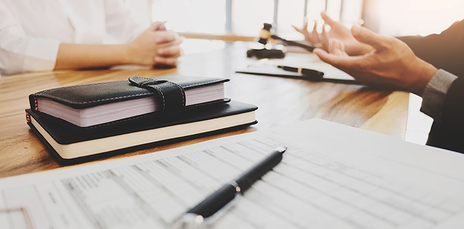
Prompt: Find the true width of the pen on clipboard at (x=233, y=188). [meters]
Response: About 0.010 meters.

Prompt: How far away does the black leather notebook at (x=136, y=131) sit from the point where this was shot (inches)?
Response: About 17.9 inches.

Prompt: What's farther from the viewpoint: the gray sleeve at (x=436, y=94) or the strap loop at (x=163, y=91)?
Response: The gray sleeve.

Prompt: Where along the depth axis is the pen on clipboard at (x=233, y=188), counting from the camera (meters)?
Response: About 0.358 meters.

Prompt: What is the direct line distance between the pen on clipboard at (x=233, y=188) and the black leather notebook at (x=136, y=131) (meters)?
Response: About 0.132 meters.

